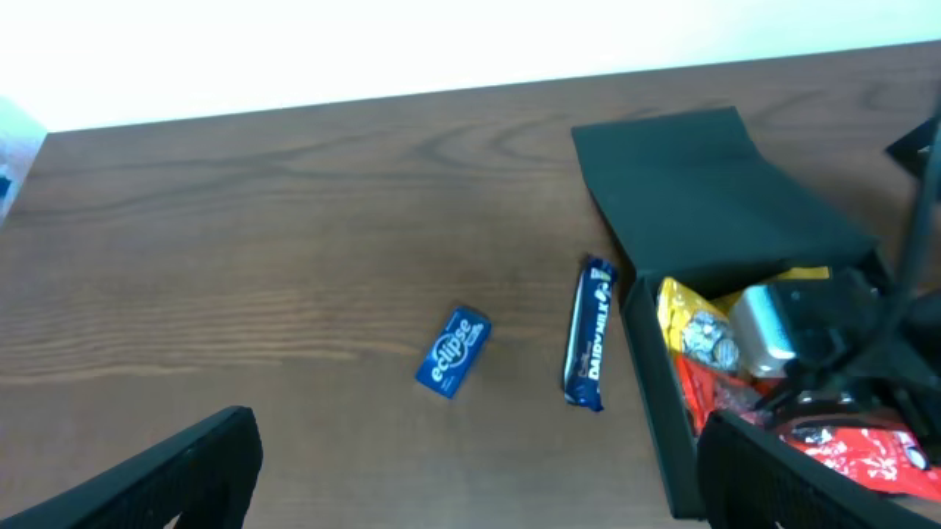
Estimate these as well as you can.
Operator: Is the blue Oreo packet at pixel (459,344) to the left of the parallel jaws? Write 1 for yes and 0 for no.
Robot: 1
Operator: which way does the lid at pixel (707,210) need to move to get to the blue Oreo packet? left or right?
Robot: left
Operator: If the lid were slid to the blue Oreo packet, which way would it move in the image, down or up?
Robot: down
